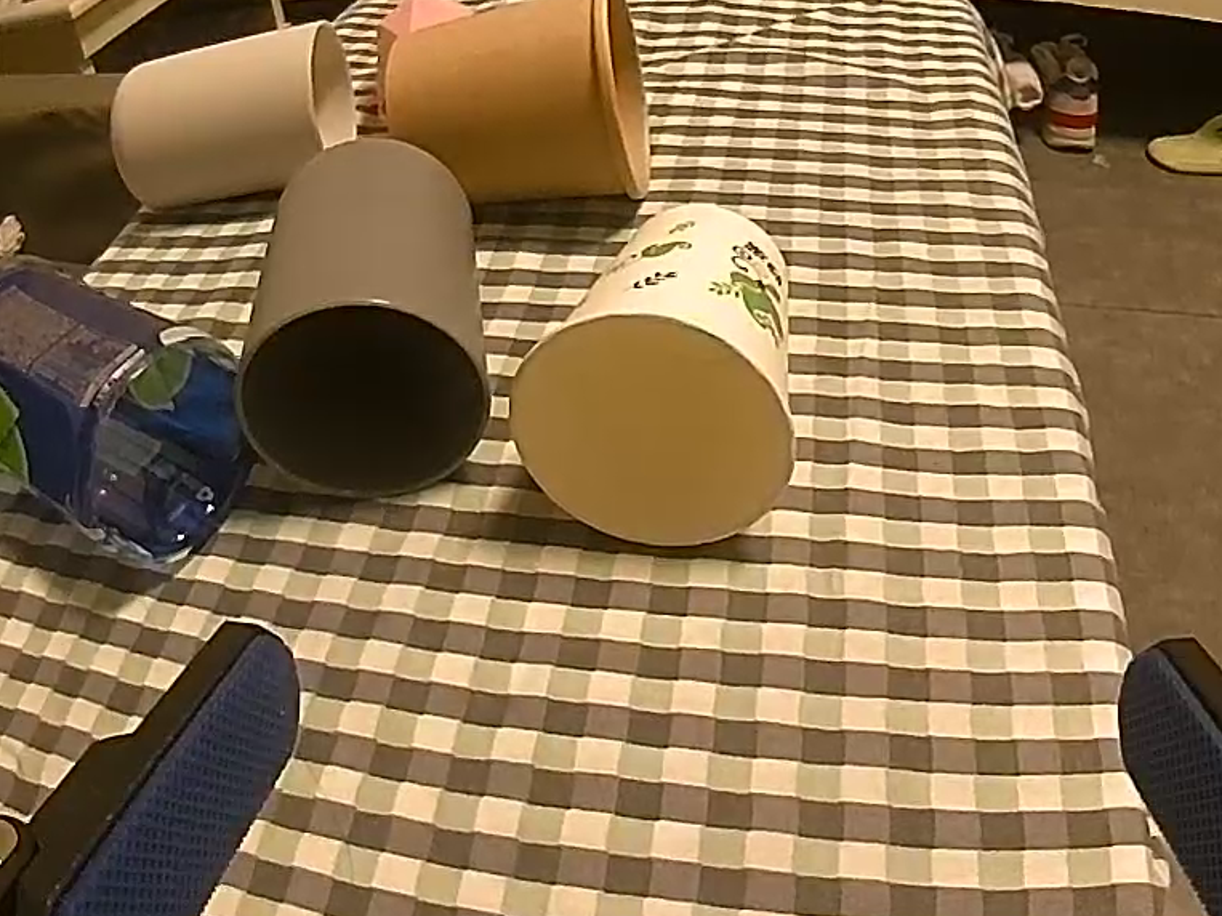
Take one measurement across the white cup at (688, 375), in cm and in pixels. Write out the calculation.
Real size ≈ 6.5 cm
Edge pixels: (513, 383), (785, 371)
Apparent size = √((785 - 513)² + (383 - 371)²) = 272 px
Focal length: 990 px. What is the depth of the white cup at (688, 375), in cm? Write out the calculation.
Depth = focal length × real size / apparent size = 990 × 6.5 / 272 = 23.7 cm
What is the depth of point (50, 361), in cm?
22.6
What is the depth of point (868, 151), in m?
0.412
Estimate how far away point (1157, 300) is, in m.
1.148
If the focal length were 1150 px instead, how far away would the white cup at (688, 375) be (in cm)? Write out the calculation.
Depth = focal length × real size / apparent size = 1150 × 6.5 / 272 = 27.5 cm
